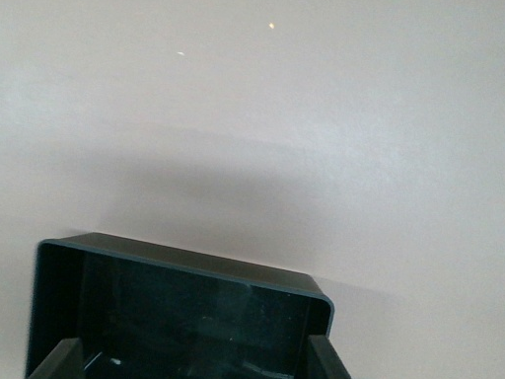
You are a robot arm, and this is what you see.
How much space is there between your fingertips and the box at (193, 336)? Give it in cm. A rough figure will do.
Looks like 36 centimeters.
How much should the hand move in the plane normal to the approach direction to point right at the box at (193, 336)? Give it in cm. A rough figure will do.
Move the gripper 2 centimeters to the left and 15 centimeters down.
